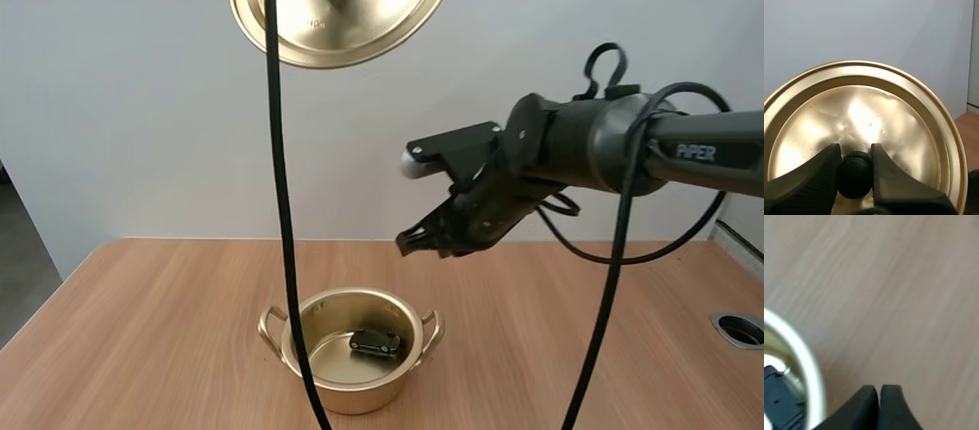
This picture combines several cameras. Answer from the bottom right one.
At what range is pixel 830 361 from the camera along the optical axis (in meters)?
0.283

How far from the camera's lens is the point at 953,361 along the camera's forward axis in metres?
0.274

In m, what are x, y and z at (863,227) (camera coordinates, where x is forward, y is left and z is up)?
(0.329, 0.008, 0.098)

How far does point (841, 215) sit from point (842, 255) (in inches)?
1.94

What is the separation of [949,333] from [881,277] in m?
0.085

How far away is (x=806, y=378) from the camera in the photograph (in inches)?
8.15

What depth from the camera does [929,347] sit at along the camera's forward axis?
0.280 meters

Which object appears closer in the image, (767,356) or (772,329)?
(772,329)

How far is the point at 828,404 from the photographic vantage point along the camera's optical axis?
0.271 metres

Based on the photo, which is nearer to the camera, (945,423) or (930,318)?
(945,423)

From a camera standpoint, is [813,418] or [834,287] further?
[834,287]

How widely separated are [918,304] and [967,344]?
2.33 inches

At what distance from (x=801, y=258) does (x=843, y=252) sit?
0.041 metres

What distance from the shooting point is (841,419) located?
8.8 cm

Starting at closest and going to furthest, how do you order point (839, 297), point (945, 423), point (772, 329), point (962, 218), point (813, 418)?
point (813, 418)
point (772, 329)
point (945, 423)
point (839, 297)
point (962, 218)

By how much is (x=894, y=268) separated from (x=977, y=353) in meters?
0.114

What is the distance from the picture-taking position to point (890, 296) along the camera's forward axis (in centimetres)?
30.0

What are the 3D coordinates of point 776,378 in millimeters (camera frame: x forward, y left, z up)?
(231, 64, -39)

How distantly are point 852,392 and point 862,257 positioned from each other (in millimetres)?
132

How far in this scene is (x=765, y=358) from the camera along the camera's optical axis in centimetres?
27.6

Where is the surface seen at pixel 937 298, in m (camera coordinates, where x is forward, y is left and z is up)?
(0.296, -0.063, 0.023)

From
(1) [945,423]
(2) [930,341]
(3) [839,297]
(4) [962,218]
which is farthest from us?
(4) [962,218]

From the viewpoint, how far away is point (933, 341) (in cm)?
28.2
